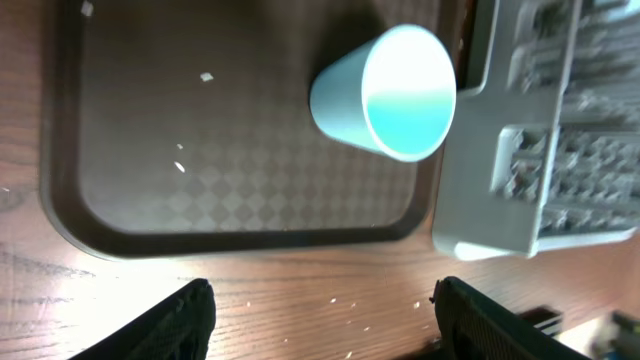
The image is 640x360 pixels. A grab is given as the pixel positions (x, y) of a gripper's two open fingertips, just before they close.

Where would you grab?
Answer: [[380, 26], [384, 165]]

